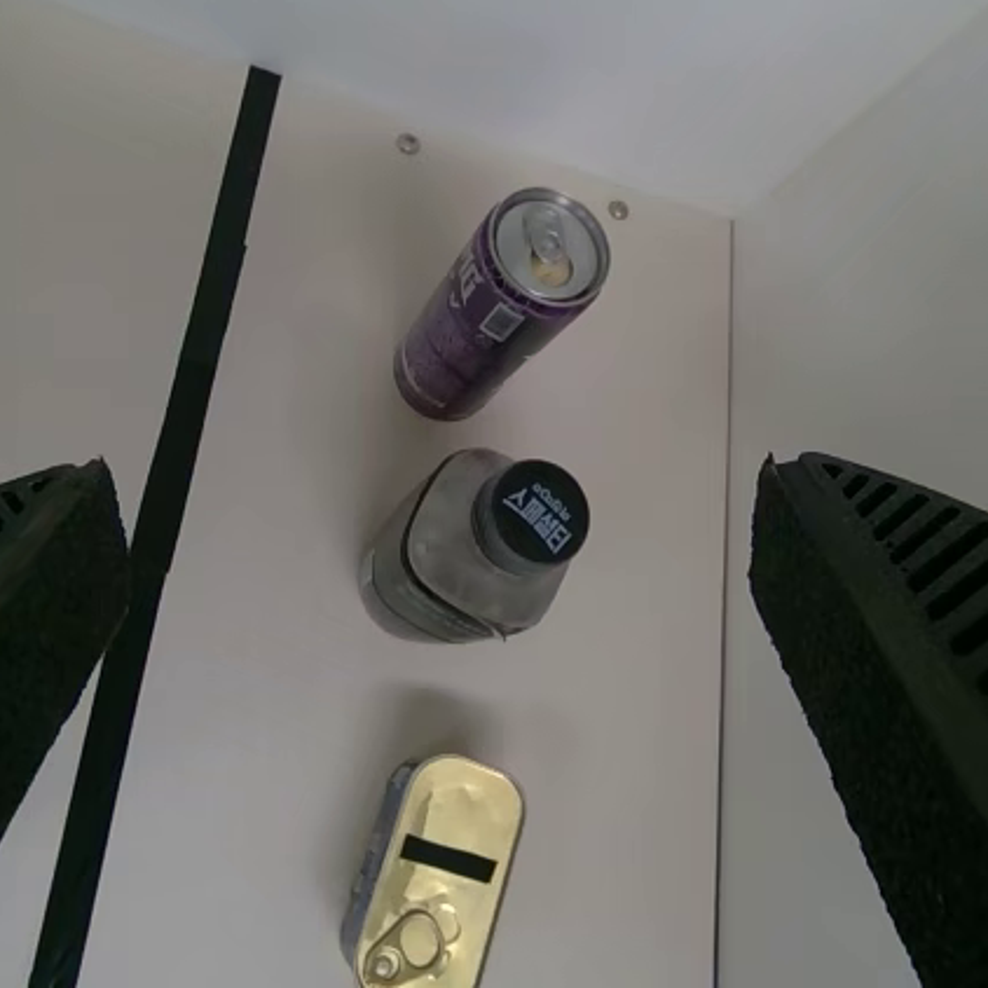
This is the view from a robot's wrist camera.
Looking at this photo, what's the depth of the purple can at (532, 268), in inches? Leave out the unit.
14.7
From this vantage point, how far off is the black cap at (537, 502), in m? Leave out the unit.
0.325
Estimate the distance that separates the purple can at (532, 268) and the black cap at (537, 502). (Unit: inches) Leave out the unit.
4.0
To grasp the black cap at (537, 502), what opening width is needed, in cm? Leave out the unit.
3.7
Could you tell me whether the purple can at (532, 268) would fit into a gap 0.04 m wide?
Nope
